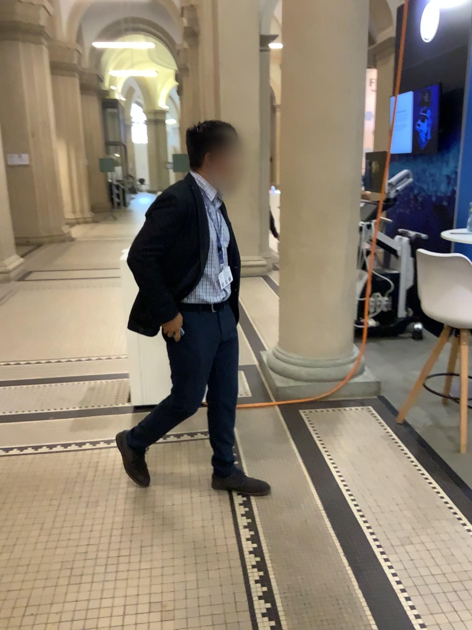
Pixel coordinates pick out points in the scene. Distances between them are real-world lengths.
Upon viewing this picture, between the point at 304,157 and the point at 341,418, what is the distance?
1632mm

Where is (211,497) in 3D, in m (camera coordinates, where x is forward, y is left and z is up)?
(2.52, 0.12, -0.88)

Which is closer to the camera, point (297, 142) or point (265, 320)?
point (297, 142)

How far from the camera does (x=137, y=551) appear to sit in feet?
7.13

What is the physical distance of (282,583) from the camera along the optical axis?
198cm

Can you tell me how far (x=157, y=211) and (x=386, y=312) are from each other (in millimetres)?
3134

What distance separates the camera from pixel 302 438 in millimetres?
3057

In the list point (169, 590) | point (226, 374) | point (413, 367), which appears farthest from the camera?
point (413, 367)

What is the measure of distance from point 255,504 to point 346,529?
425mm

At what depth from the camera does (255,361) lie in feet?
13.0

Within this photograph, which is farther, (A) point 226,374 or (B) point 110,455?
(B) point 110,455

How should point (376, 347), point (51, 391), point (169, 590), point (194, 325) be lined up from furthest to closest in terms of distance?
1. point (376, 347)
2. point (51, 391)
3. point (194, 325)
4. point (169, 590)

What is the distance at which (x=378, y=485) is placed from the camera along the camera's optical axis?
257cm

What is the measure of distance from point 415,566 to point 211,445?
1021 millimetres

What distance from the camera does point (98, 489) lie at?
8.51ft

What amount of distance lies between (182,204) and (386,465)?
1703 mm

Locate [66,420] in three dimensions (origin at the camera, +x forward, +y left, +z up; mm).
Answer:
(3318, 1076, -678)

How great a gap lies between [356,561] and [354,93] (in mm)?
2567

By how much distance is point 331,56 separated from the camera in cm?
307

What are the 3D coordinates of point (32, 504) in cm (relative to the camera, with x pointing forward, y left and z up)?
(250, 97, -91)

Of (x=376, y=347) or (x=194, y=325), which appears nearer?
(x=194, y=325)

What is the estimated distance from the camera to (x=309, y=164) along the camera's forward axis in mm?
3240

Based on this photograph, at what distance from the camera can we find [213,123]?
6.95ft
